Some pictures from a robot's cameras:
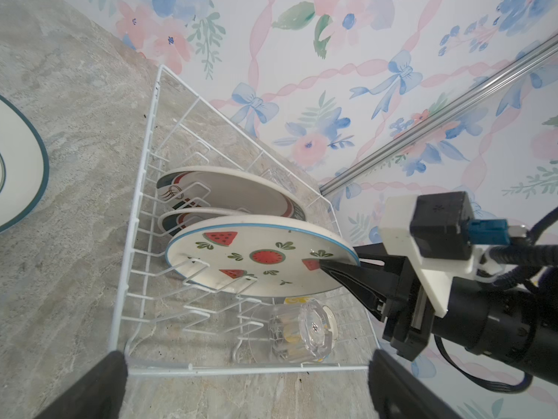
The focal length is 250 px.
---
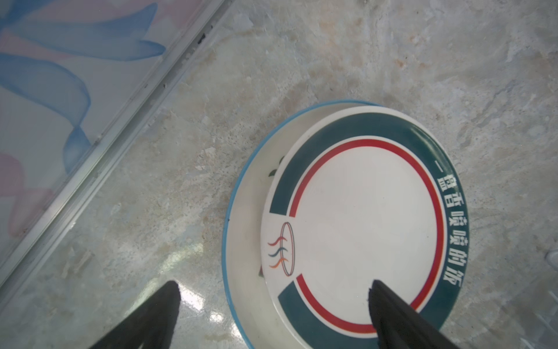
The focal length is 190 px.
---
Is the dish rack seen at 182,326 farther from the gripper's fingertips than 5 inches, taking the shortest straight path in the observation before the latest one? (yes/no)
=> yes
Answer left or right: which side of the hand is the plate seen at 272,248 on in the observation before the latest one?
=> right
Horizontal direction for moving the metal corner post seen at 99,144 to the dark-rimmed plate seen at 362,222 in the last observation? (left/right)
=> right
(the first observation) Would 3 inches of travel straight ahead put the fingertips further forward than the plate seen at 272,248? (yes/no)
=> no
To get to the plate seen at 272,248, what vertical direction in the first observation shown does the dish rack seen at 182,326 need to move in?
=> up
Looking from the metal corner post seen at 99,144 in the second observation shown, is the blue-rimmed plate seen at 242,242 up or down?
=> down
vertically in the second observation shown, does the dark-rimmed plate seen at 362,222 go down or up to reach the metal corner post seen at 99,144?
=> up
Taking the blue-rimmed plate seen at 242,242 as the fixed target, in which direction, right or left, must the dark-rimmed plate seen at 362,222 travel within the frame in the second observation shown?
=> left
